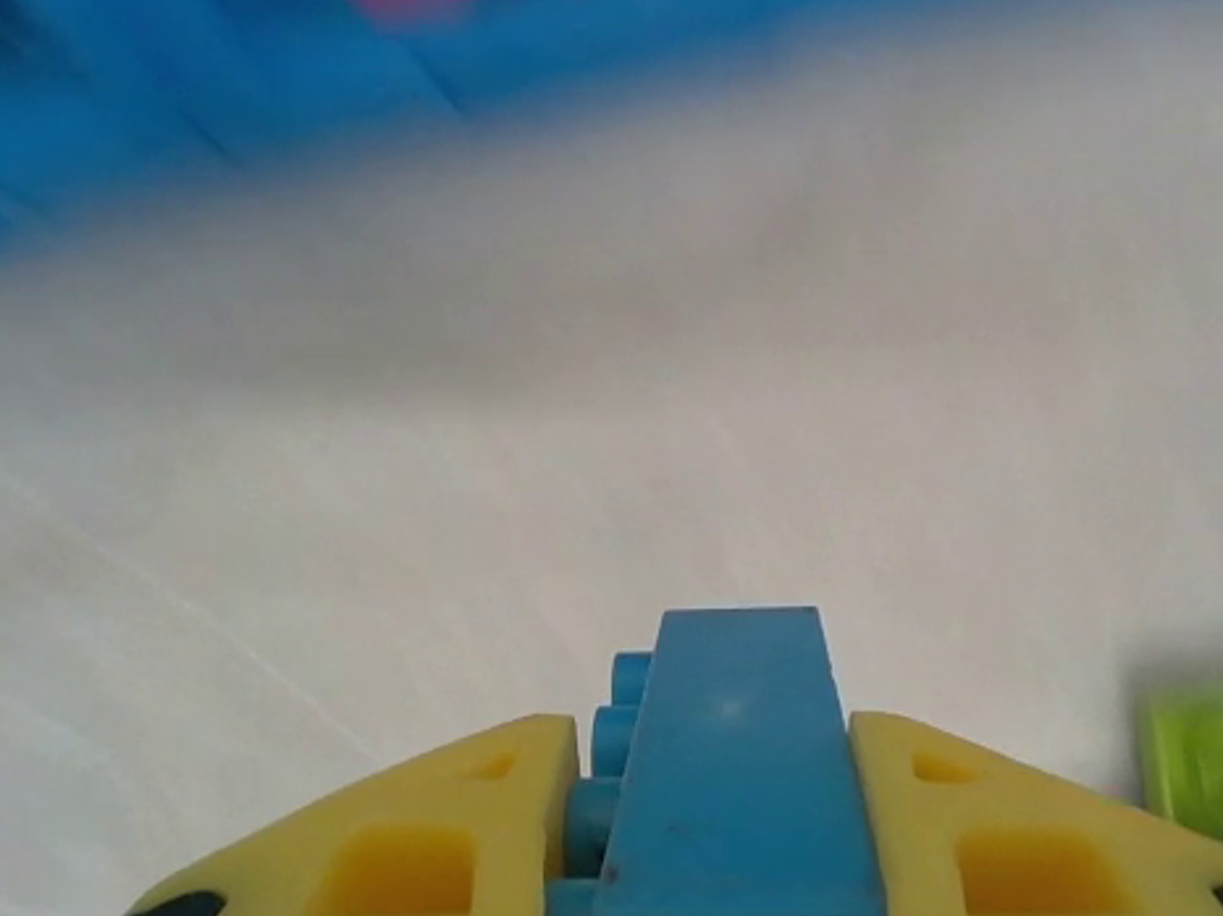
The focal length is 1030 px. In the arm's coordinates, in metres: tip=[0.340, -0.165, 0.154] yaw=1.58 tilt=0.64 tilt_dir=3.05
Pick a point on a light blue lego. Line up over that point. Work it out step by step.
Light blue lego: at (717, 891)
Where the gripper would land: (715, 779)
Error right in the image: about -0.003 m
Error up in the image: about -0.001 m
Image right, in the arm's axes = (cos(yaw), sin(yaw)) = (cos(1.58), sin(1.58)) = (-0.009, 1.000)
Image up, in the arm's axes = (-sin(yaw), cos(yaw)) = (-1.000, -0.009)
Move = error right * image right + error up * image up = -0.003 * (-0.009, 1.000) + (-0.001) * (-1.000, -0.009) = (0.001, -0.003) m
New position = tip + move = (0.340, -0.165) + (0.001, -0.003) = (0.341, -0.168) m
Length of the move = sqrt(0.001^2 + (-0.003)^2) = 0.003 m
Lined up before moving (within 0.02 m)? 0.003 < 0.02, so yes
